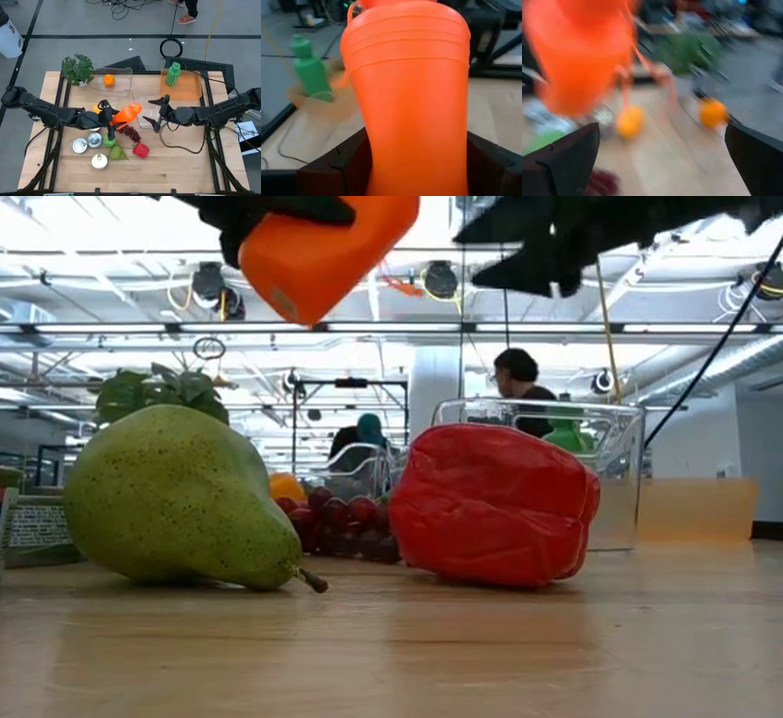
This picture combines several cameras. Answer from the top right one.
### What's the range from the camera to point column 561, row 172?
2.6 inches.

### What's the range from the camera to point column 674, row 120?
20.3 inches.

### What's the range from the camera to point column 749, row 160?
3.4 inches.

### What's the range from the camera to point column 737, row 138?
3.7 inches.

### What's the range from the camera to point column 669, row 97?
24.7 inches.

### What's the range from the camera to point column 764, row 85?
113.4 inches.

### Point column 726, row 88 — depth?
106.1 inches.

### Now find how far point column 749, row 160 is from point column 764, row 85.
130.1 inches.

